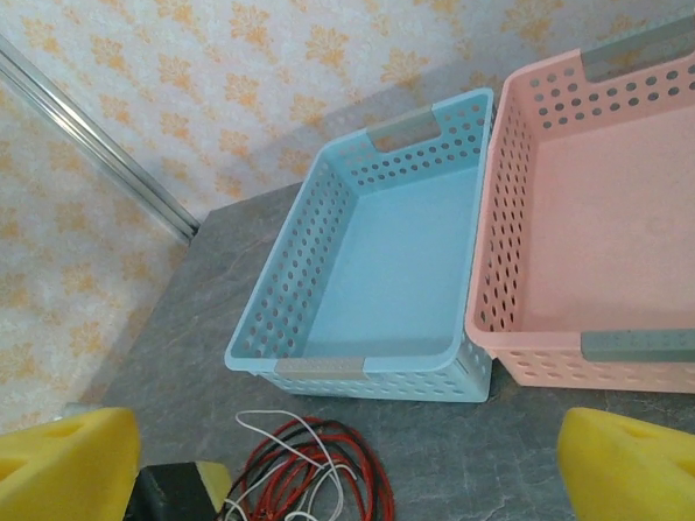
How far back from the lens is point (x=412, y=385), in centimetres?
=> It's 32.9 centimeters away.
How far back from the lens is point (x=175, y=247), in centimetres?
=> It's 84.1 centimeters away.
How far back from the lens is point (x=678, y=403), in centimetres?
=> It's 26.6 centimeters away.
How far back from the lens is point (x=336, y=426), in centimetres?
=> It's 37.4 centimeters away.
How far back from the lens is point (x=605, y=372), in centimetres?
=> It's 26.8 centimeters away.
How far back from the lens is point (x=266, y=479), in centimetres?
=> It's 38.4 centimeters away.
